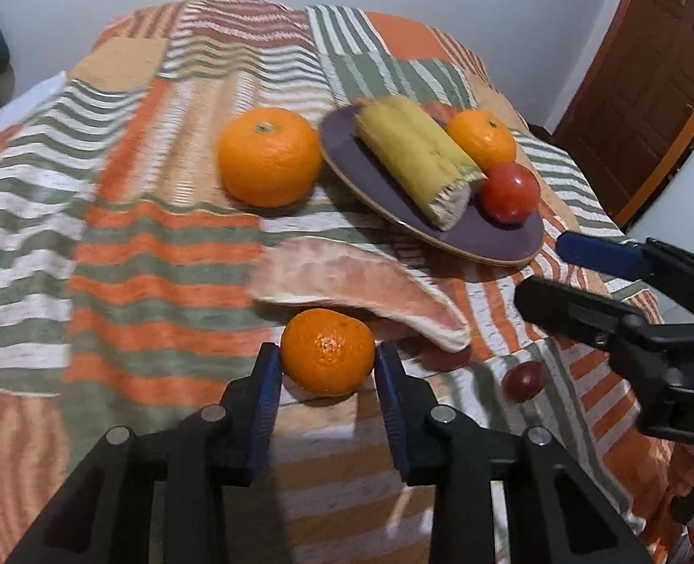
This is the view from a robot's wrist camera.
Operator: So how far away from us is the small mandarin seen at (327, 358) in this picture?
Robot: 4.2 inches.
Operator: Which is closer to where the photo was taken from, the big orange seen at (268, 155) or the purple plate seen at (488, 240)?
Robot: The big orange.
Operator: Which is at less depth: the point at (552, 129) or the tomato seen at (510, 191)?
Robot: The tomato seen at (510, 191).
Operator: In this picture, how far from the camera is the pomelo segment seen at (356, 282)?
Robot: 5.7 inches.
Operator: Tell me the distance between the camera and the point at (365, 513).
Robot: 4.2 inches.
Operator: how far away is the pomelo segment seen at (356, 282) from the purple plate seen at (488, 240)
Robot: 4.5 inches.
